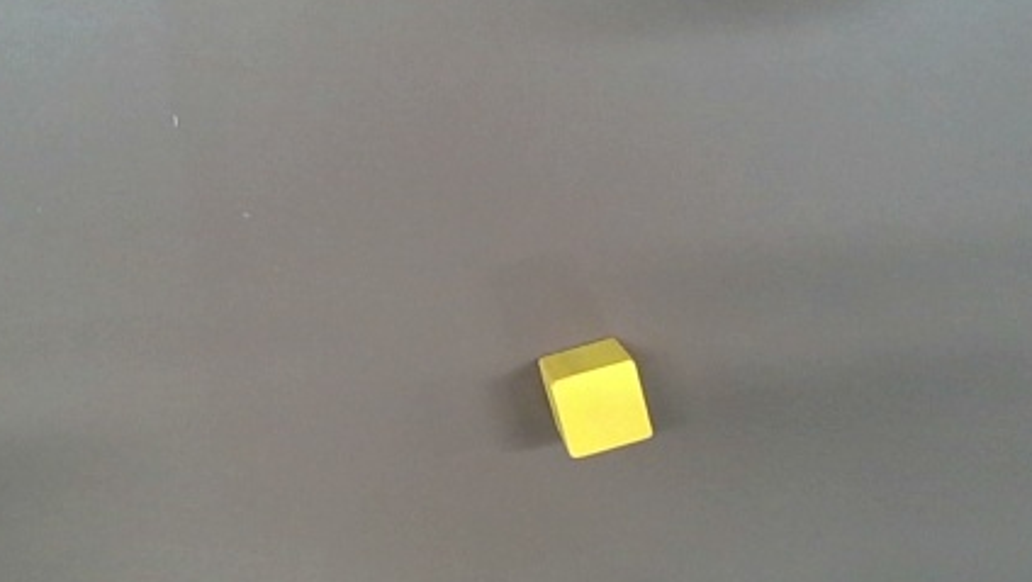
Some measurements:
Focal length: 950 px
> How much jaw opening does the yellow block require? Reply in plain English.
Maybe 49 millimeters.
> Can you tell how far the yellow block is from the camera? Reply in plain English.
About 525 millimeters.
